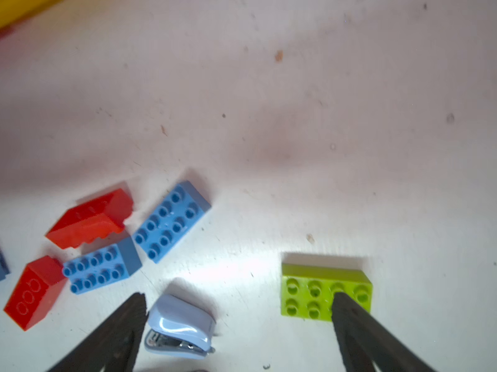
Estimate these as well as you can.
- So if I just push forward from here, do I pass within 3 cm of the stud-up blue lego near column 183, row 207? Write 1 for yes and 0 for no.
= 0
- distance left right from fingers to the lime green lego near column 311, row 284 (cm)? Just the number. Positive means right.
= 5.8
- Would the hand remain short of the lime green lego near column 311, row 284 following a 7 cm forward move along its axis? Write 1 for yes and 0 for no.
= 0
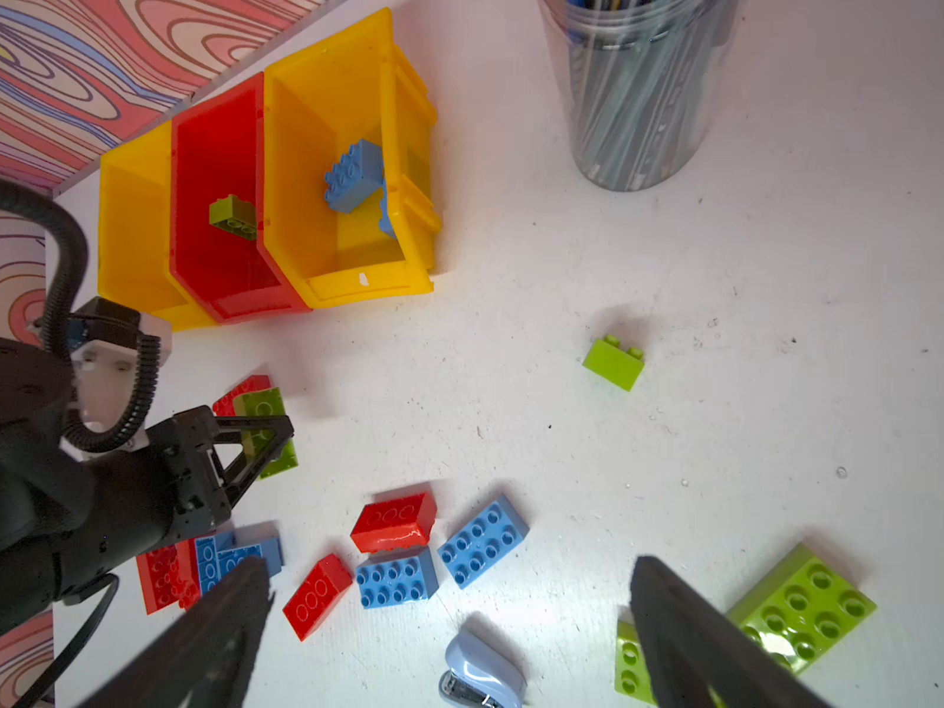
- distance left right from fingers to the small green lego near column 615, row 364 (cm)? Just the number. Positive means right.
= 10.9
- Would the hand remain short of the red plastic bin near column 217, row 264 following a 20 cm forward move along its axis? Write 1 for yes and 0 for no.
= 1
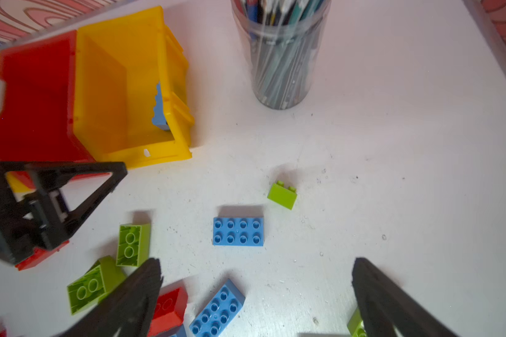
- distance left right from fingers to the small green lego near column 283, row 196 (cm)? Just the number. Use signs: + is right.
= 3.8
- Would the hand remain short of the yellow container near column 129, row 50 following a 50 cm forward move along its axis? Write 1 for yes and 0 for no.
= 0
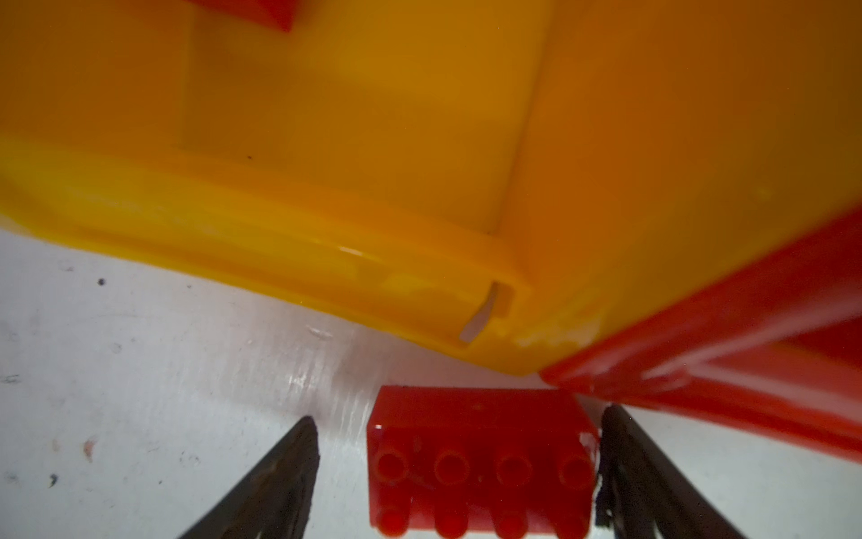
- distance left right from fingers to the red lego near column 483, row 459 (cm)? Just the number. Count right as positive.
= 1.5
